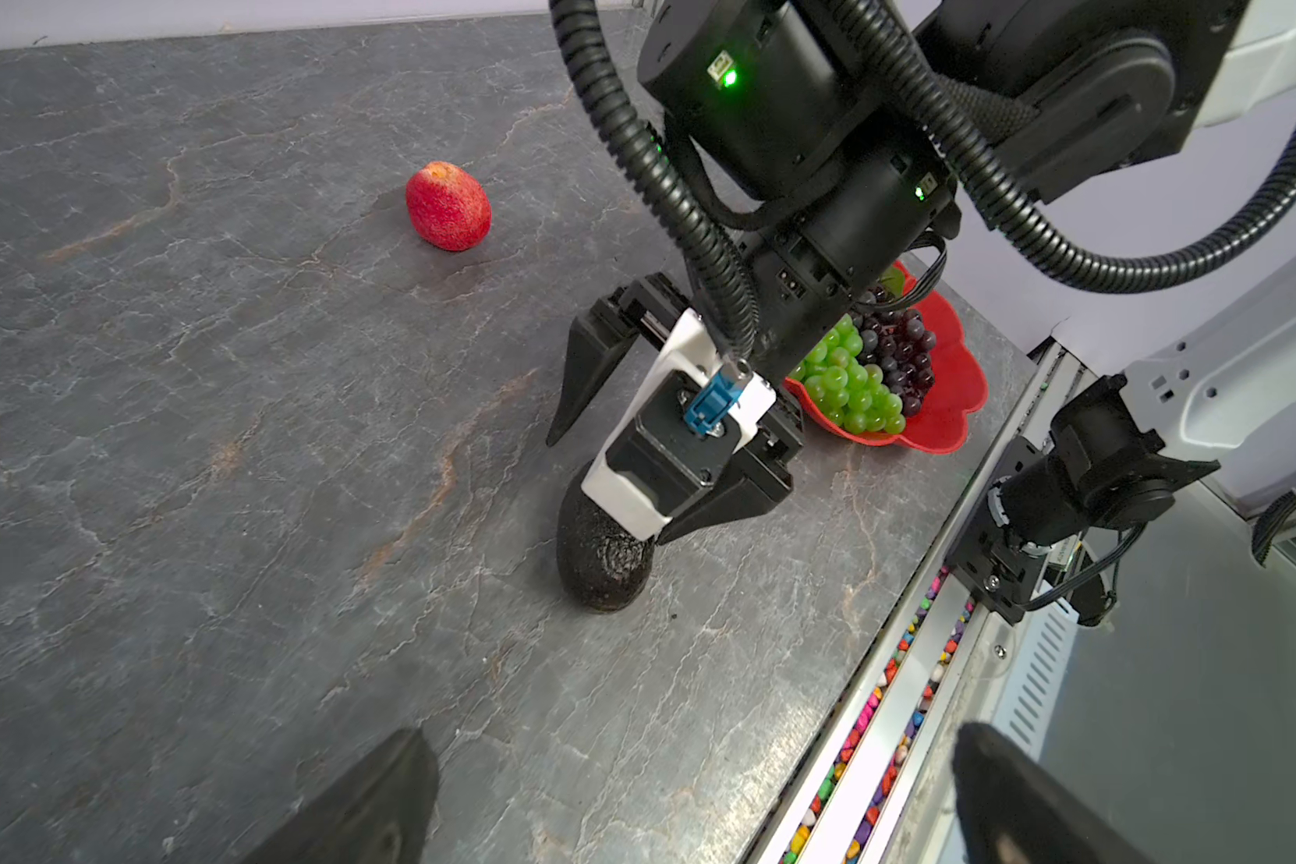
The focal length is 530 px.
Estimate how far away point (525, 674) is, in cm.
28.8
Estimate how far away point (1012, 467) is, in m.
0.504
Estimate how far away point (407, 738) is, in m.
0.092
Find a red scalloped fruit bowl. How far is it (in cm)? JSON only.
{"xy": [935, 433], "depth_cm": 44.3}
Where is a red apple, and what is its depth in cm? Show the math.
Position in the image: (447, 196)
Endpoints: (420, 235), (475, 180)
Apparent size = sqrt((475 - 420)^2 + (235 - 180)^2) = 78 px
Real size ≈ 5.6 cm
Distance from the camera = focal length * real size / apparent size = 530 * 5.6 / 78 = 38.1 cm
